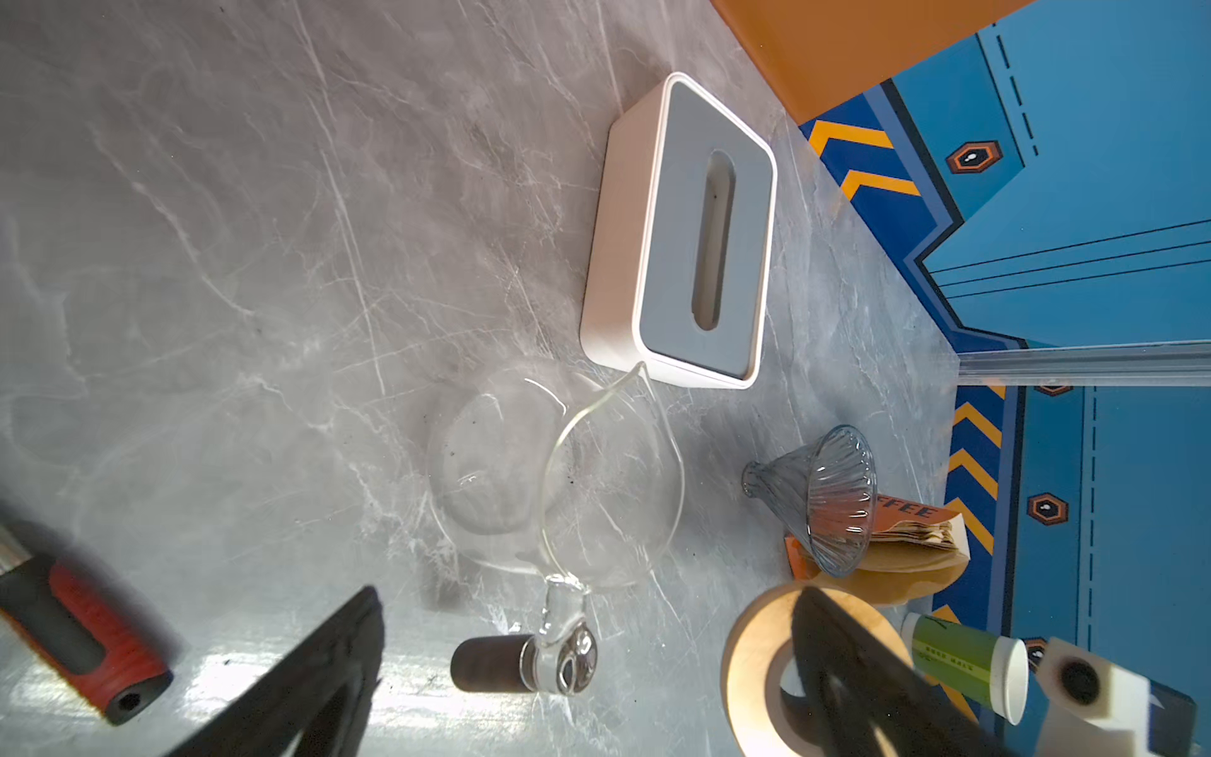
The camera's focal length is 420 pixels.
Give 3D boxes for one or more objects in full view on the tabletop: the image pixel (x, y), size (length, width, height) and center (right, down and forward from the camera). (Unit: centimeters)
- white tissue box: [678, 273], [18.1, 12.5, 6.1], [5.3, -8.6, 31.3] cm

